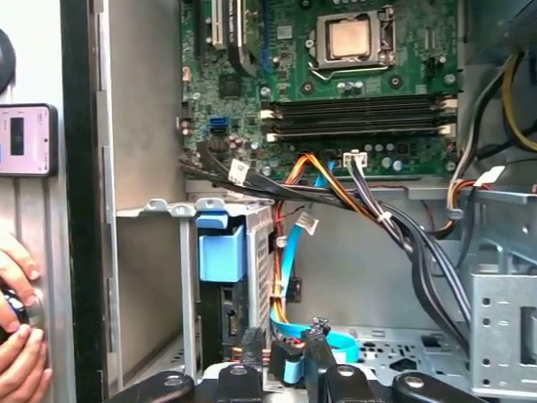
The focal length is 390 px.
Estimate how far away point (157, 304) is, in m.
0.318
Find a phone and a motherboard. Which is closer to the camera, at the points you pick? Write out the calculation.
Phone: pixel (6, 140), depth ≈ 42.3 cm
Motherboard: pixel (322, 54), depth ≈ 33.7 cm
Compare the depths: 33.7 < 42.3
Closer to the camera: motherboard
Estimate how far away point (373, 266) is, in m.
0.358
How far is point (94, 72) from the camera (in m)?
0.218
